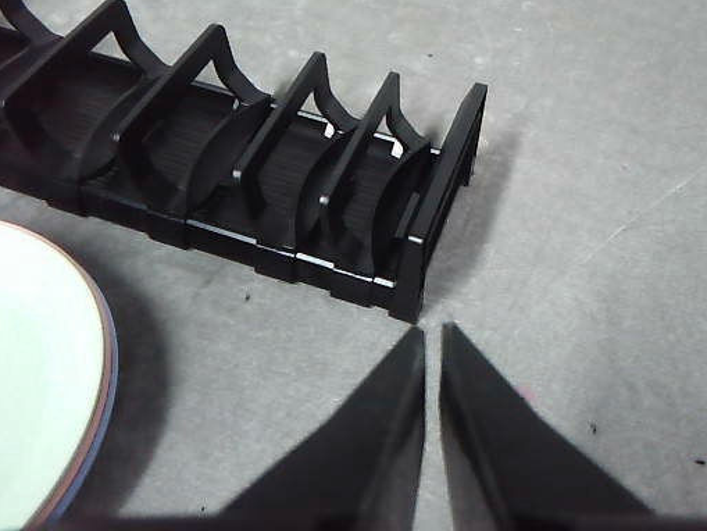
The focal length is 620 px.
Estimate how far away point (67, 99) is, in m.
0.41
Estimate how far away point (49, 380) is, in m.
0.31
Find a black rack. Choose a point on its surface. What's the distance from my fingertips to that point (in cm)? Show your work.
Where the fingertips would meet: at (435, 346), depth ≈ 12.3 cm
Black rack: at (331, 203), depth ≈ 30.2 cm
Ahead = object depth - fingertip depth = 30.2 - 12.3 = 17.9 cm
Right of the fingertips ≈ -4.9 cm
Down from the fingertips ≈ -2.6 cm
Distance = √(ahead² + right² + down²) = √(17.9² + (-4.9)² + (-2.6)²) = 18.7 cm
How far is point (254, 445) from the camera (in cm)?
30.1
